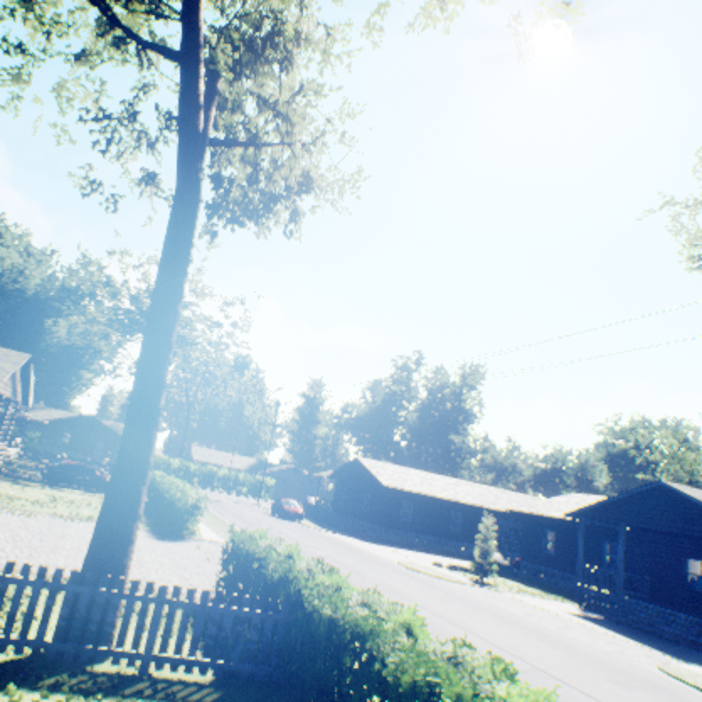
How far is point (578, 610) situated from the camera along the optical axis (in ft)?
94.3

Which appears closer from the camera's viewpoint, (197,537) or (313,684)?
(313,684)

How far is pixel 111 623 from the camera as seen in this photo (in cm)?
808

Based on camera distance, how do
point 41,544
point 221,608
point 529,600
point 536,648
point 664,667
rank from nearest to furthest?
1. point 221,608
2. point 41,544
3. point 536,648
4. point 664,667
5. point 529,600

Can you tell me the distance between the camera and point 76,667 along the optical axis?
25.3ft

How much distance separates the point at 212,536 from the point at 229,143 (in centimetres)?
1914

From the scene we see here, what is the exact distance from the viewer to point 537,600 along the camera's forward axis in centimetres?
2919

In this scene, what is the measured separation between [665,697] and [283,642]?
11264 millimetres

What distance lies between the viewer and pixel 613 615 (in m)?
28.1

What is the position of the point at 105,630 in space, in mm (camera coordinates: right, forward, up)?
(-3816, 8023, -4290)

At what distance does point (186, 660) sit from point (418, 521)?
4220 centimetres

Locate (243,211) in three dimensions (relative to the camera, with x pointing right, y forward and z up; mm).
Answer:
(-2497, 11832, 3161)

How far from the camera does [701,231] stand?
1055 inches

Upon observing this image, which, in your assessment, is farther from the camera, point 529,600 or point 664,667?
point 529,600

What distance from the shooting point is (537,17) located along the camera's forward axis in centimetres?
1055

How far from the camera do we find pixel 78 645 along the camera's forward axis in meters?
7.81

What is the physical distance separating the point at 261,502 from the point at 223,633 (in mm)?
60091

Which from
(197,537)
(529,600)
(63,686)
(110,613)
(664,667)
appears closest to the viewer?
(63,686)

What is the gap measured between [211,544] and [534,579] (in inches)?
1063

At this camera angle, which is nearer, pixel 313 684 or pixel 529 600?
pixel 313 684

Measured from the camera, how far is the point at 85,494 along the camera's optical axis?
31598 mm

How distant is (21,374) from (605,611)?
33419 mm

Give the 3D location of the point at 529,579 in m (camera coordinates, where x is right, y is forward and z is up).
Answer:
(11.95, 39.92, -15.80)
